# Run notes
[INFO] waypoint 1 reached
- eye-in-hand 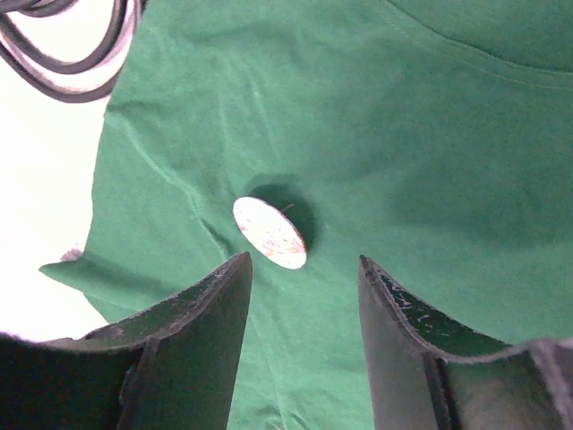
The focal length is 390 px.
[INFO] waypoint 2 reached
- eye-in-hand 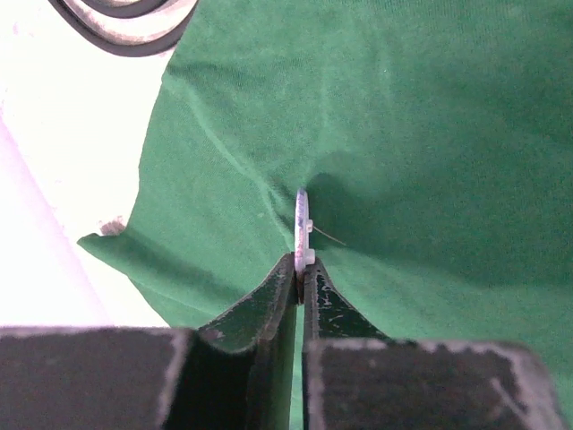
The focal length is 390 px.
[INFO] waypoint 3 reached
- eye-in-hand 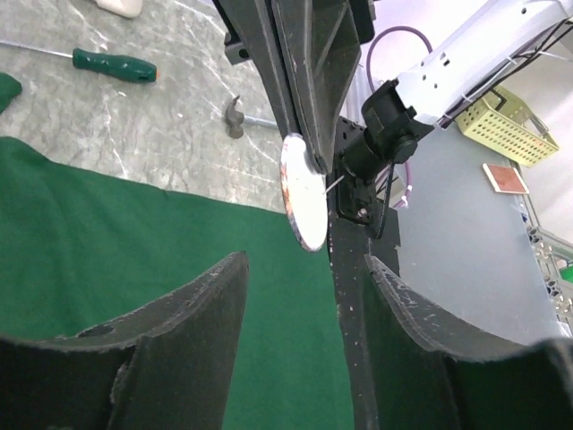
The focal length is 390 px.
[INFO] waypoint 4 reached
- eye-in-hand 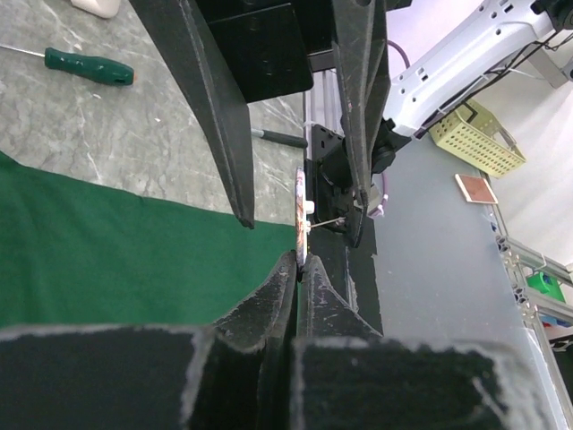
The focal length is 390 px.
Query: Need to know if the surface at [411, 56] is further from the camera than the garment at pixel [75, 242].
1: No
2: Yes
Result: 2: Yes
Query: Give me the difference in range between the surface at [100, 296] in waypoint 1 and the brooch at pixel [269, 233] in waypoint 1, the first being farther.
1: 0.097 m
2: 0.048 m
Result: 1: 0.097 m
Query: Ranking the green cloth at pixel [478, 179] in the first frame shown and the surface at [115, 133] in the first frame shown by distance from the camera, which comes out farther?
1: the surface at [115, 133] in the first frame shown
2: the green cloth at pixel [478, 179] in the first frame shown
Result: 1: the surface at [115, 133] in the first frame shown
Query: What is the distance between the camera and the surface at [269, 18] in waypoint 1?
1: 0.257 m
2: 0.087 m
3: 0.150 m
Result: 3: 0.150 m
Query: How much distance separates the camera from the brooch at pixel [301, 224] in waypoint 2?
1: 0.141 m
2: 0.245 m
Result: 1: 0.141 m
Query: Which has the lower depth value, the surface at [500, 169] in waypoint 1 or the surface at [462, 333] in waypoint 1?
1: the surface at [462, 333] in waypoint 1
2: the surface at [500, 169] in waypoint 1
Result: 1: the surface at [462, 333] in waypoint 1
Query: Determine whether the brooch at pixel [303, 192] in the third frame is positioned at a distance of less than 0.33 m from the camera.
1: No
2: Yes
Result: 2: Yes
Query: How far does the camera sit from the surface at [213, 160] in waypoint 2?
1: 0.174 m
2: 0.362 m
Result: 1: 0.174 m
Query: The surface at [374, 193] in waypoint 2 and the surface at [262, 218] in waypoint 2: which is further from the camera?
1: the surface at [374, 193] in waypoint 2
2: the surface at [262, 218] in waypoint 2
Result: 2: the surface at [262, 218] in waypoint 2
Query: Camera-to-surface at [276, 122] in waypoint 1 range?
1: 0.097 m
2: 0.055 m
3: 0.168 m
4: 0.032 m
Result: 3: 0.168 m
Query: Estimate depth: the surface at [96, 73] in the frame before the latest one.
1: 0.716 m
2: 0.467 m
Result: 2: 0.467 m
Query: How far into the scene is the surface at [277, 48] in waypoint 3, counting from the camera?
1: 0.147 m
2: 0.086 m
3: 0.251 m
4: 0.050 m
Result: 1: 0.147 m
